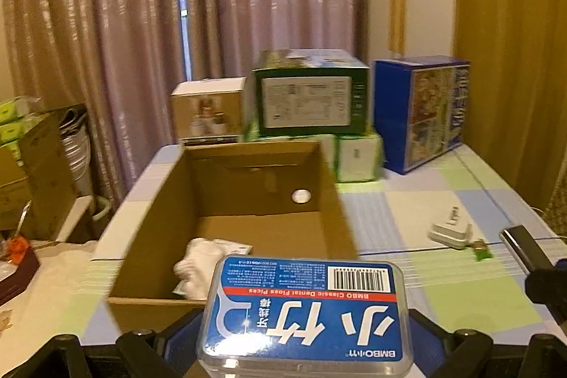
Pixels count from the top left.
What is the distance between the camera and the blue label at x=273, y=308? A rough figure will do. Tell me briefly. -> 136 mm.
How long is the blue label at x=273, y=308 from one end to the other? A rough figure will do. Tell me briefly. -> Probably 73 mm.
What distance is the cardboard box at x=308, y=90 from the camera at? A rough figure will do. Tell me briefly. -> Approximately 596 mm.
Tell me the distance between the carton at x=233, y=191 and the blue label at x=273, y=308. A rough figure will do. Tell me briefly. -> Straight line: 458 mm.
